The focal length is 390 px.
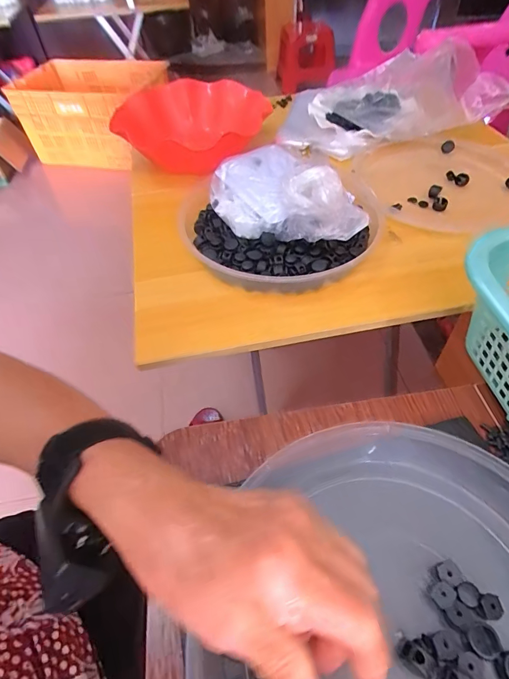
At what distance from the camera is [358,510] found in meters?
0.28

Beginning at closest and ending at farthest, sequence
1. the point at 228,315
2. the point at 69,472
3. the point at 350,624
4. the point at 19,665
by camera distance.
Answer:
the point at 350,624, the point at 69,472, the point at 19,665, the point at 228,315

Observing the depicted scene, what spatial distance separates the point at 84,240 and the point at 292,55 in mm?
1674

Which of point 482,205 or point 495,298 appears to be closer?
point 495,298

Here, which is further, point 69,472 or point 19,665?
point 19,665

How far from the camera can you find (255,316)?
0.40 m

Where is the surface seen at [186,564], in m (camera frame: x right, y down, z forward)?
(-0.028, 0.092, 0.161)

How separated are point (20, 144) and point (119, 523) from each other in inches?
75.17

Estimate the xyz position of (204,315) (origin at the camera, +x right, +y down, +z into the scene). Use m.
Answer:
(-0.052, -0.025, 0.407)

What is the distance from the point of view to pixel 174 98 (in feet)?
2.16

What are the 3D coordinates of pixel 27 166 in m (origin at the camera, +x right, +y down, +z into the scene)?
(-0.934, -0.712, 1.612)

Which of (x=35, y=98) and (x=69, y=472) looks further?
(x=35, y=98)

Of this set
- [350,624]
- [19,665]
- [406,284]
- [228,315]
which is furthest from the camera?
[406,284]

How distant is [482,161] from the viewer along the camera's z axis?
22.08 inches

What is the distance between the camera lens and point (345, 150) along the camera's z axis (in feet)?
1.94

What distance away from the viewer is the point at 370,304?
1.334 feet

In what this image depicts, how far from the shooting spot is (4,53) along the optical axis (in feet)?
5.34

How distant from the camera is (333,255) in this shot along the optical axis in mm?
442

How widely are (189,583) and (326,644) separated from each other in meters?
0.08

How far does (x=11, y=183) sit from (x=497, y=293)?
1.85 meters

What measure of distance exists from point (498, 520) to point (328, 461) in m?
0.12

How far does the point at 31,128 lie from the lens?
1580mm

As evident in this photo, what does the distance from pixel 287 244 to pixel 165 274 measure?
14.4cm
